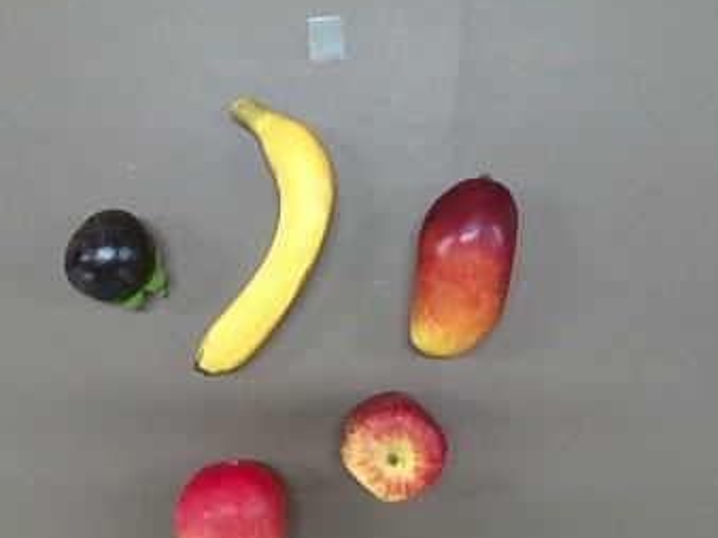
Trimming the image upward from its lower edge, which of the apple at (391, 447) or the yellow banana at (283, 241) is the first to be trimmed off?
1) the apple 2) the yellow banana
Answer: 1)
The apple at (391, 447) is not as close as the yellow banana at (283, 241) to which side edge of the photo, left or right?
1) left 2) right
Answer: 1)
